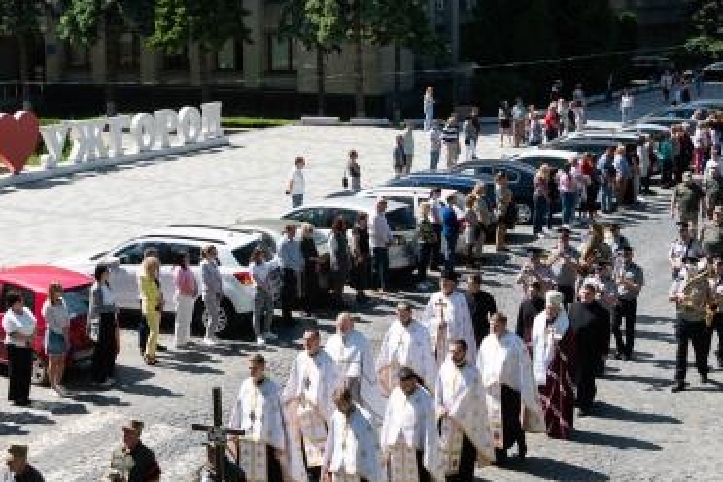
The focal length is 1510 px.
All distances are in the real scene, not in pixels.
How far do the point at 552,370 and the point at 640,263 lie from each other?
11.6m

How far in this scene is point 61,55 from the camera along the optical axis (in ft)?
214

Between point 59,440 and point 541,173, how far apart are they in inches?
631

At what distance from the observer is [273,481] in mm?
14349

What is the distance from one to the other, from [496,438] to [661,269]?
1262cm

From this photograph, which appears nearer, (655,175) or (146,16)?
(655,175)

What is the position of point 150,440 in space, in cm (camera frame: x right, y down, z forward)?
(-238, 225, 1694)

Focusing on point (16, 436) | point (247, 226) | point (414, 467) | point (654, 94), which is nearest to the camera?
point (414, 467)

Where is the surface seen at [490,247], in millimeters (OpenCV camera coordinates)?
(2545, 141, 30036)

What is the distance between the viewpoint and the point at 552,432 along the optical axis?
1711 centimetres

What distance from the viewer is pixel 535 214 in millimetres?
31292

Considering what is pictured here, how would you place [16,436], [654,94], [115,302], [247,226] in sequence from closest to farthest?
1. [16,436]
2. [115,302]
3. [247,226]
4. [654,94]

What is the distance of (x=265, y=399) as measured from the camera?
1418 cm

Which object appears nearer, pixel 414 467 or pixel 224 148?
pixel 414 467

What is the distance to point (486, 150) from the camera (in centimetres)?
4700

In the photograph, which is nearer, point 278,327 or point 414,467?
point 414,467

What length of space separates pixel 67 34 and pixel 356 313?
123ft

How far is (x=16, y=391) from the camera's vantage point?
18.4 metres

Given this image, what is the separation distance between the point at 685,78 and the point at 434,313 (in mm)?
47841

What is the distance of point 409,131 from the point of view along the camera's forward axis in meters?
39.2

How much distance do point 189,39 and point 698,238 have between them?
3276cm

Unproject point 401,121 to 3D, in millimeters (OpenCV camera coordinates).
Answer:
(1359, -4101, 52506)

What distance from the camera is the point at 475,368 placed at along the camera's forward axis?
50.9ft
